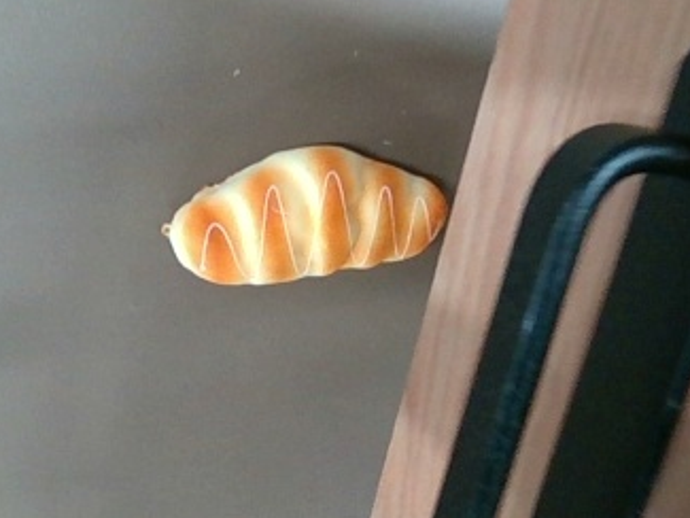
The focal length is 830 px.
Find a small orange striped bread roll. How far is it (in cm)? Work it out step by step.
Position in the image: (315, 211)
Endpoints: (169, 235), (437, 190)
Span in pixels = sqrt((437 - 169)**2 + (235 - 190)**2) = 272 px
True span ~ 13.1 cm
Depth = focal length * true span / span in pixels = 830 * 13.1 / 272 = 40.0 cm
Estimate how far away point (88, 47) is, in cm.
35.1
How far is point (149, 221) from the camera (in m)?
0.386
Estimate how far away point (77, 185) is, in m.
0.369
